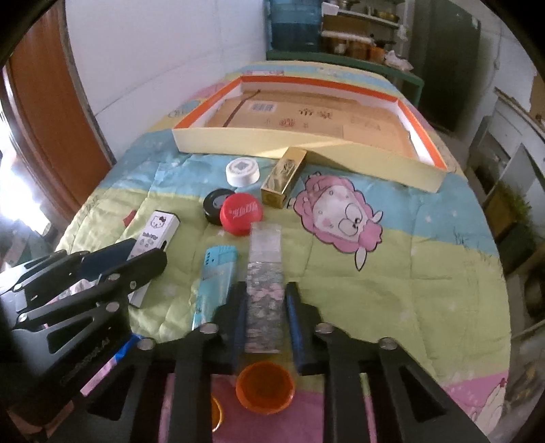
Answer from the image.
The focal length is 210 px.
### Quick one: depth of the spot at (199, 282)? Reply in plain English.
The depth is 5.2 inches.

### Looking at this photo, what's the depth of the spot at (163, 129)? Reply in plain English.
It's 10.4 inches away.

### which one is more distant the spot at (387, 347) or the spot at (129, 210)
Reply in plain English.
The spot at (129, 210) sits farther back.

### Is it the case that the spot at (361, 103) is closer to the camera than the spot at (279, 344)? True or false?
false

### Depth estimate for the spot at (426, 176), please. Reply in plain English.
Roughly 6.3 inches from the viewpoint.

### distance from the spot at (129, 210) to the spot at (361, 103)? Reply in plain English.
Best guess: 15.2 inches.

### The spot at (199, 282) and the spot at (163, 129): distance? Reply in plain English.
10.2 inches or so.

